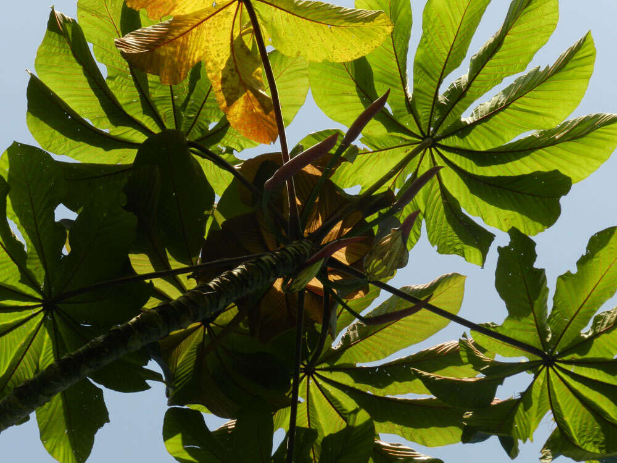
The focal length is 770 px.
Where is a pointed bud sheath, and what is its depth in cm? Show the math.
Pixel: (318, 263)
Endpoints: (285, 291), (364, 236)
Size in the image = √((364 − 285)² + (291 − 236)²) = 96 px
Actual size ≈ 14.0 cm
Distance from the camera = focal length × actual size / size in the image = 770 × 14.0 / 96 = 112.3 cm
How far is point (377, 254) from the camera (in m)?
1.169
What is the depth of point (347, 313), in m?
1.507
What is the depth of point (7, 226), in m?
1.248
